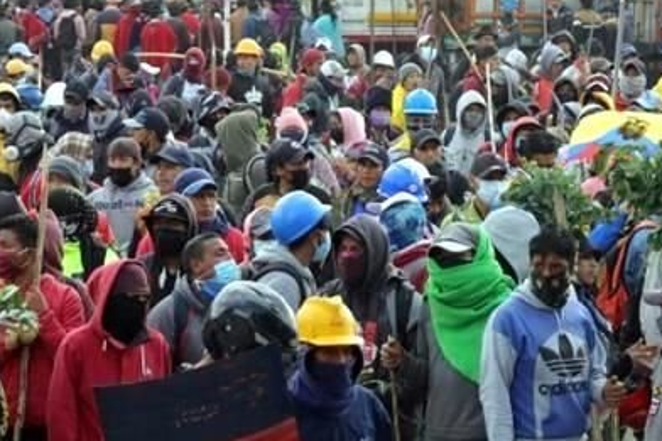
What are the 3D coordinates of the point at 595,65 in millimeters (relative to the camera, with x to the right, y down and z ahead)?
(2788, -1637, 30236)

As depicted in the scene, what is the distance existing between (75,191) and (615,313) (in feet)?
8.56

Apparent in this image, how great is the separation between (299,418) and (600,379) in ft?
7.35

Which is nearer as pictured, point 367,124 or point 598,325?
point 598,325

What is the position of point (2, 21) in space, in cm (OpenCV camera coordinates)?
(-425, -258, 3687)

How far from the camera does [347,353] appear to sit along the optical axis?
28.0 feet

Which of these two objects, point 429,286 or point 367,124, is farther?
point 367,124

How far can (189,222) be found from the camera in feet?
38.3

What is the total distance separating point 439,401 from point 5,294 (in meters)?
1.76

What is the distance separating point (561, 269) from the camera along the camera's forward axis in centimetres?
1028

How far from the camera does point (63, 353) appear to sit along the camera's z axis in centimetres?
1041

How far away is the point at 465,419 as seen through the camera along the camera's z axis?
35.7 feet

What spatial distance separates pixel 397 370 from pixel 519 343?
32.2 inches

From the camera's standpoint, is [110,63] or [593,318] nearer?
[593,318]

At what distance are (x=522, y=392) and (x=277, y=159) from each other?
4.43 m

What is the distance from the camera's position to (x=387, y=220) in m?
13.0

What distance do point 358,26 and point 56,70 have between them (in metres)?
7.30

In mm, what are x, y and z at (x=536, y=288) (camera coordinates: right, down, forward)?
(742, 245, 10327)

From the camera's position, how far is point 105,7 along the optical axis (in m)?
37.9

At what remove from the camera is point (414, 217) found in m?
12.9

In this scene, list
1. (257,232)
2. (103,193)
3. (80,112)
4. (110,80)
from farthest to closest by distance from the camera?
(110,80)
(80,112)
(103,193)
(257,232)

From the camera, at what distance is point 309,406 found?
27.9 feet

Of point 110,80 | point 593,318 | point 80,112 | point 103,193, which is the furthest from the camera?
point 110,80
